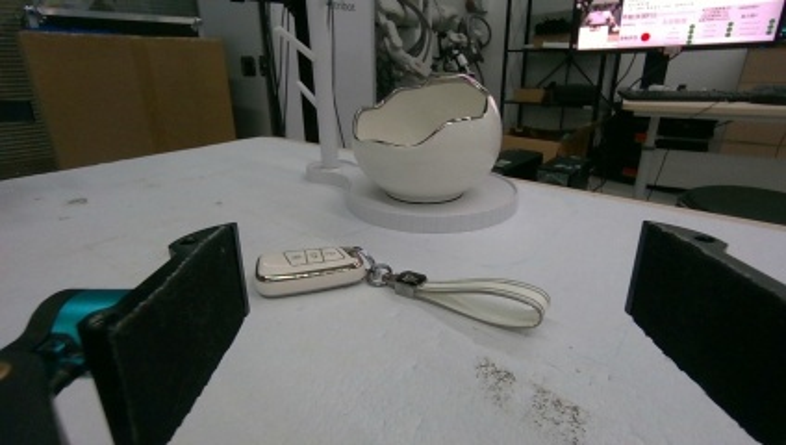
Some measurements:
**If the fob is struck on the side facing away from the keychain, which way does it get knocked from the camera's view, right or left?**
Right

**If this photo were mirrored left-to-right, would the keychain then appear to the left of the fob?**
Yes

